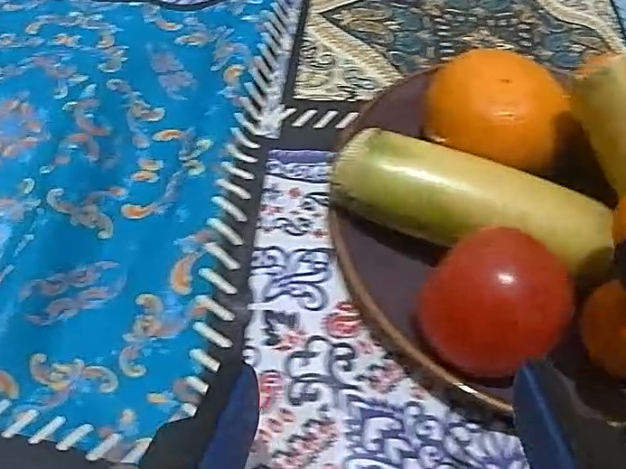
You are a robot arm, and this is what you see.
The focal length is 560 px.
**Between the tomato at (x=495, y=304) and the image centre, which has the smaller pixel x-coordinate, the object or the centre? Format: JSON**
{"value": "the centre"}

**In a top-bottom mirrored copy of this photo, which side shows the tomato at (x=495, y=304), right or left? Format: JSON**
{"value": "right"}

